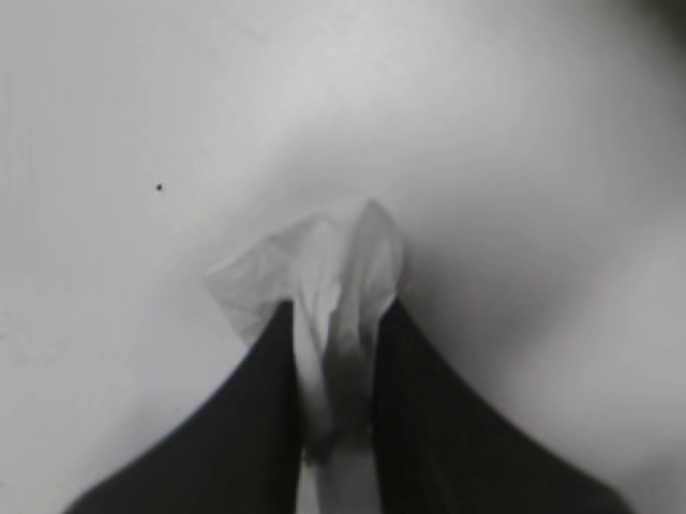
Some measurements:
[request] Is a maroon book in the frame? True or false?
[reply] False.
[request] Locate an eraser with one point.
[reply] No eraser in view.
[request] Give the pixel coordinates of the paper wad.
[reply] column 321, row 278
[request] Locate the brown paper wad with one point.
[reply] Can't see any brown paper wad.
